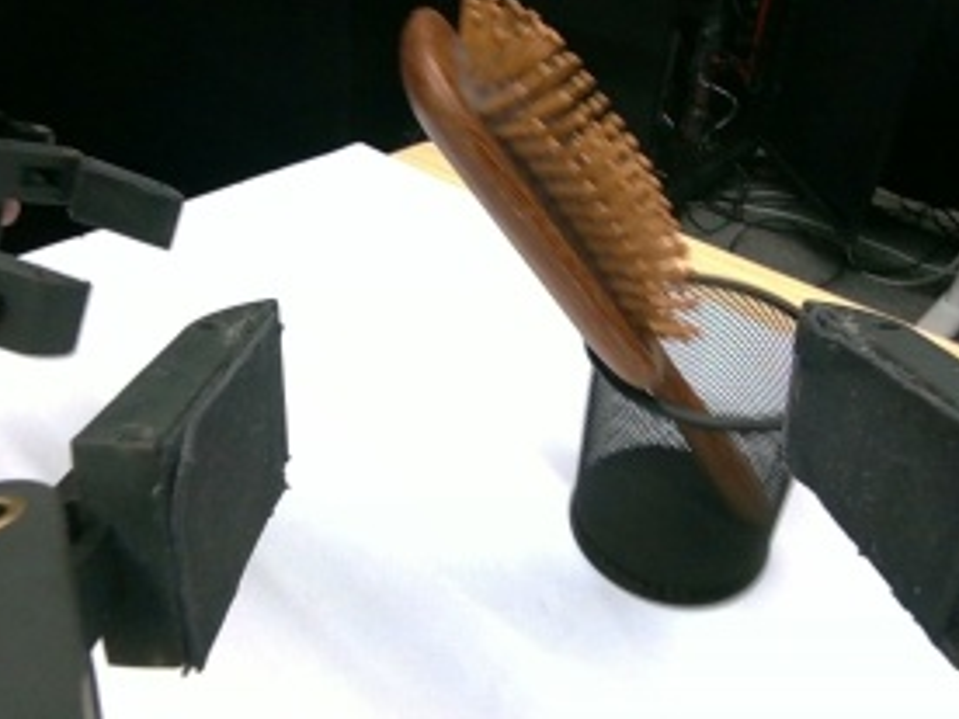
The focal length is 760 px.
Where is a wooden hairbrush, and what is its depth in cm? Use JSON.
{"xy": [526, 130], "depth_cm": 18.9}
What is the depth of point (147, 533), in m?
0.07
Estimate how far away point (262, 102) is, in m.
1.47
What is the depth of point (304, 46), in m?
1.49
